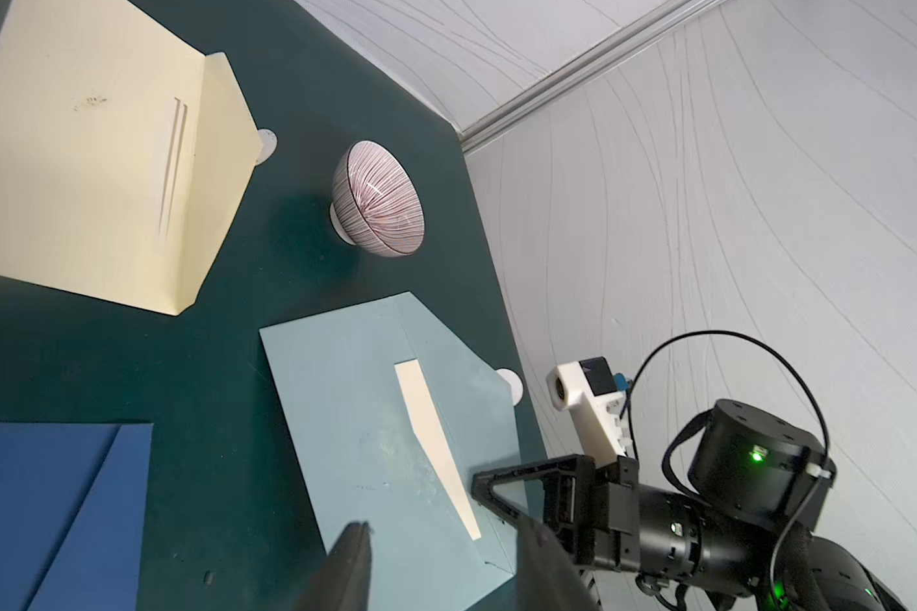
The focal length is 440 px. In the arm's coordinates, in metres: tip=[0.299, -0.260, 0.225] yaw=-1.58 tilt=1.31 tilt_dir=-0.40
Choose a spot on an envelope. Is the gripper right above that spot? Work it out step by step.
Envelope: at (371, 411)
Spot straight below the gripper: (59, 597)
Offset right in the picture ~ 0.137 m
Offset up in the picture ~ 0.118 m
Picture right, in the arm's axes = (cos(yaw), sin(yaw)) = (cos(-1.58), sin(-1.58)) = (-0.009, -1.000)
Picture up, in the arm's axes = (-sin(yaw), cos(yaw)) = (1.000, -0.009)
Move = offset right * picture right + offset up * picture up = 0.137 * (-0.009, -1.000) + 0.118 * (1.000, -0.009) = (0.117, -0.138) m
New position = tip + move = (0.299, -0.260) + (0.117, -0.138) = (0.416, -0.398) m
Length of the move = sqrt(0.117**2 + (-0.138)**2) = 0.181 m
Lined up (within 0.02 m)? 0.181 >= 0.02, so no
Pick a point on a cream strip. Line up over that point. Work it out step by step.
Cream strip: at (432, 436)
Spot straight below the gripper: (59, 597)
Offset right in the picture ~ 0.174 m
Offset up in the picture ~ 0.105 m
Picture right, in the arm's axes = (cos(yaw), sin(yaw)) = (cos(-1.58), sin(-1.58)) = (-0.009, -1.000)
Picture up, in the arm's axes = (-sin(yaw), cos(yaw)) = (1.000, -0.009)
Move = offset right * picture right + offset up * picture up = 0.174 * (-0.009, -1.000) + 0.105 * (1.000, -0.009) = (0.103, -0.175) m
New position = tip + move = (0.299, -0.260) + (0.103, -0.175) = (0.402, -0.435) m
Length of the move = sqrt(0.103**2 + (-0.175)**2) = 0.203 m
Already lined up (within 0.02 m)? 0.203 >= 0.02, so no
